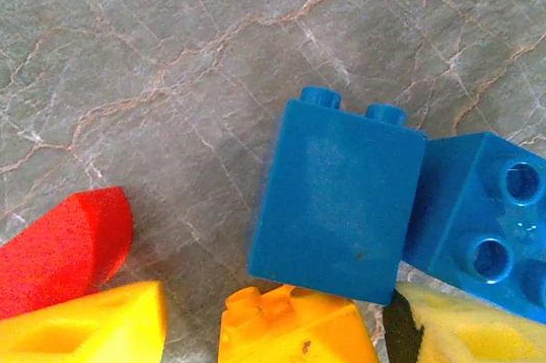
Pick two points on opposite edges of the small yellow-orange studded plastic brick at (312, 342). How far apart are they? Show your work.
Real size ≈ 3.3 cm
Opposite edges: (220, 342), (369, 342)
Apparent size = 369 − 220 = 149 px
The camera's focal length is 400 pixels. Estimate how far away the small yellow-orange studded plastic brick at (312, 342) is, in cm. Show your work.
Depth = focal length × real size ÷ apparent size = 400 × 3.3 ÷ 149 = 8.9 cm
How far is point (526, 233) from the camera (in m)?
0.079
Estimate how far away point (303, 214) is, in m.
0.083
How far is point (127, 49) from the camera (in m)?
0.113
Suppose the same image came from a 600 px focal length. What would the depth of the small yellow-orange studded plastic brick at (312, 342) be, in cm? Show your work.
Depth = focal length × real size ÷ apparent size = 600 × 3.3 ÷ 149 = 13.3 cm
